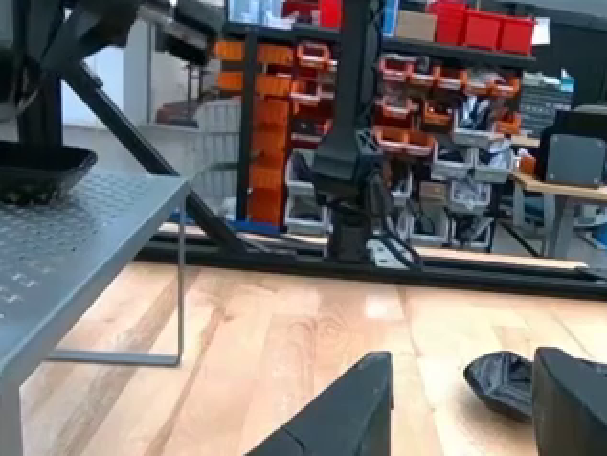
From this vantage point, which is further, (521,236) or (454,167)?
(521,236)

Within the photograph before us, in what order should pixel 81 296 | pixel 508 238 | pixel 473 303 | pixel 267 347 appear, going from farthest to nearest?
pixel 508 238 > pixel 473 303 > pixel 267 347 > pixel 81 296

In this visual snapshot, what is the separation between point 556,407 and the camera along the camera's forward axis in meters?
0.085

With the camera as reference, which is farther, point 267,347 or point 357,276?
point 357,276

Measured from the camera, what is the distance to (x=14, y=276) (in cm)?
26.2

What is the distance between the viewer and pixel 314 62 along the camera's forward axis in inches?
97.22

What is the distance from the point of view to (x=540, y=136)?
2.299 metres

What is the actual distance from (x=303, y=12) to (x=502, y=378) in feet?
8.194

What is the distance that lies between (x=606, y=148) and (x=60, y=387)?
221.1 centimetres

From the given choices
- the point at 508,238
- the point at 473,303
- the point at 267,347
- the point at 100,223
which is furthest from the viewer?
the point at 508,238

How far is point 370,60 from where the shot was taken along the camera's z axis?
2.359ft

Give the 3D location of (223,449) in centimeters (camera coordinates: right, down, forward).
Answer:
(-5.2, 14.7, 41.4)

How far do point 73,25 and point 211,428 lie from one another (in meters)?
0.281

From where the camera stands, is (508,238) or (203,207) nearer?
(203,207)

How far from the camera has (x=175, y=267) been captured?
2.529 ft

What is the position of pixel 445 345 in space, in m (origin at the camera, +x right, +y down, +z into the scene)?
(0.141, 0.117, 0.597)

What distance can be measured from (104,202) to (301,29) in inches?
89.70

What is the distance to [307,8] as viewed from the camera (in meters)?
2.742

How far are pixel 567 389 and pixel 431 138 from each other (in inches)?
90.14

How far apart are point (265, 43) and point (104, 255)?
2502 mm

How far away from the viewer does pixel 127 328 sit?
0.591 metres

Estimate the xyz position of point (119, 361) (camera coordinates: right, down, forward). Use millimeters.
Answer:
(-147, 109, 527)

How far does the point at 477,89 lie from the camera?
7.283 ft
